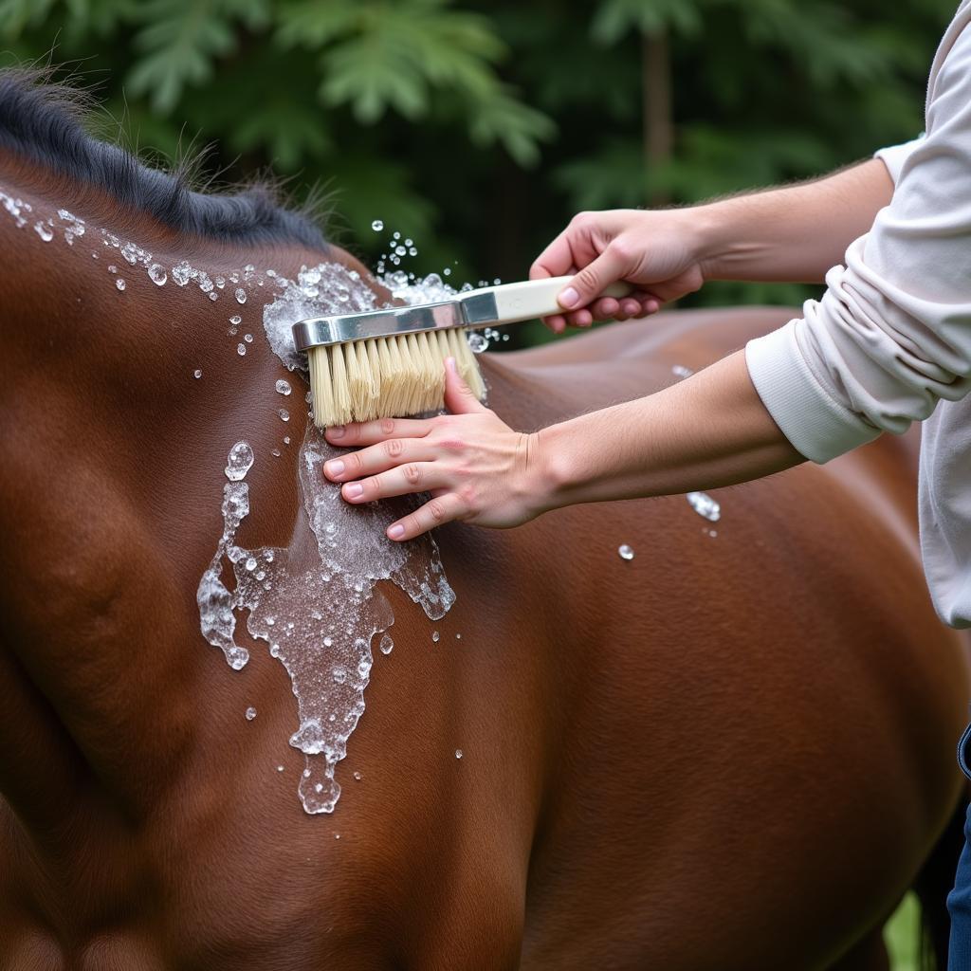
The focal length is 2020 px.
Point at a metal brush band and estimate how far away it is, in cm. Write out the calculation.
Pixel: (395, 320)
Edge pixels: (294, 336), (494, 307)
Span in the image = √((494 - 294)² + (336 - 307)²) = 202 px
Real span ≈ 16.6 cm
Distance = focal length × real span / span in the image = 2020 × 16.6 / 202 = 166.0 cm
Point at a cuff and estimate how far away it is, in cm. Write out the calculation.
Pixel: (802, 398)
Edge pixels: (755, 339), (844, 451)
Span in the image = √((844 - 755)² + (451 - 339)²) = 143 px
Real span ≈ 11.2 cm
Distance = focal length × real span / span in the image = 2020 × 11.2 / 143 = 158.2 cm
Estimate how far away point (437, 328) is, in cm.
170.5
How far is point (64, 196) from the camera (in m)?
1.568
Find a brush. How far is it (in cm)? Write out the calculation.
Pixel: (410, 350)
Edge pixels: (311, 388), (629, 285)
Span in the image = √((629 - 311)² + (388 - 285)²) = 334 px
Real span ≈ 27.6 cm
Distance = focal length × real span / span in the image = 2020 × 27.6 / 334 = 166.9 cm
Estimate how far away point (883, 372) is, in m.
1.531
